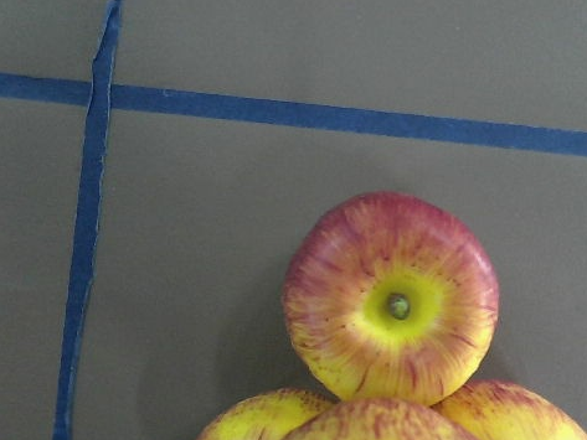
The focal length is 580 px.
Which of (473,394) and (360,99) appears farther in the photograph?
(360,99)

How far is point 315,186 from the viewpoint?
0.768ft

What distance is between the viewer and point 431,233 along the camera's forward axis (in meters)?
0.169

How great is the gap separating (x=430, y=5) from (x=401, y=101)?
4.0 centimetres

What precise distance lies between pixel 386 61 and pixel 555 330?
128 mm

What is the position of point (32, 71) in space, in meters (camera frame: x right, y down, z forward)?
(-0.105, -0.060, 0.244)

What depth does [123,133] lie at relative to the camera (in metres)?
0.240

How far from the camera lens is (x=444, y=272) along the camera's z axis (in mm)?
168

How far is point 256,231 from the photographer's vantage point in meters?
0.235

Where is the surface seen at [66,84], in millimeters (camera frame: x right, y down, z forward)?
(-91, -55, 243)

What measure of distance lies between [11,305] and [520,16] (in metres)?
0.237

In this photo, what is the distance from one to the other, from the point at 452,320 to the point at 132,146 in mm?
146

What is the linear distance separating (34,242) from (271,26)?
13.0cm

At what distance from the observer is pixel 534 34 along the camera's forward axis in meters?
0.230

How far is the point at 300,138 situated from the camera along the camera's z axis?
0.235 m

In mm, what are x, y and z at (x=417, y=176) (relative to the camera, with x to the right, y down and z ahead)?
(50, -18, 231)

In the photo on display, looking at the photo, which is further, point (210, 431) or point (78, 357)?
point (78, 357)

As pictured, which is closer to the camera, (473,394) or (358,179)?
(473,394)

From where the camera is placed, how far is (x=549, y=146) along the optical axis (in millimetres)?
228

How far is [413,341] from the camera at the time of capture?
0.168 metres

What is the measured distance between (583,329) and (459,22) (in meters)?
0.134
